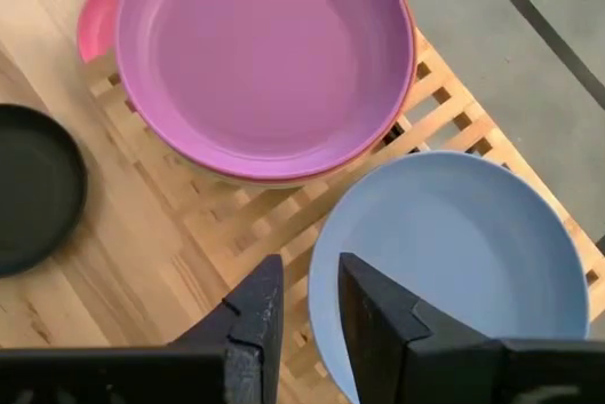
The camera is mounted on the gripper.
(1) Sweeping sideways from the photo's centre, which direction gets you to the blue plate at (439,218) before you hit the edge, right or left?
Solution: right
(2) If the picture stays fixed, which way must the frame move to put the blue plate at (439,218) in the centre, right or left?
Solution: right
